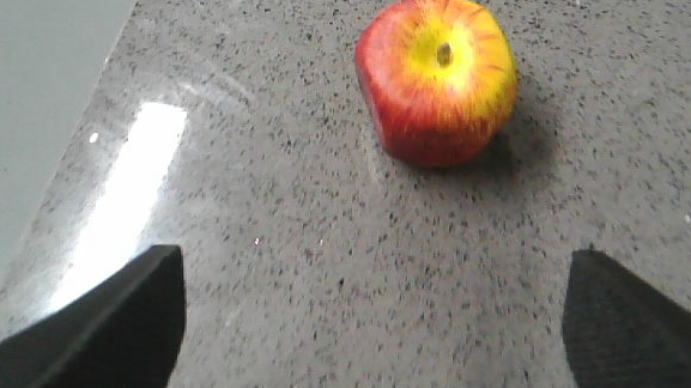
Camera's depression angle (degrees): 72
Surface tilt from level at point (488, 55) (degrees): 5
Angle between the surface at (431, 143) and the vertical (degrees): 6
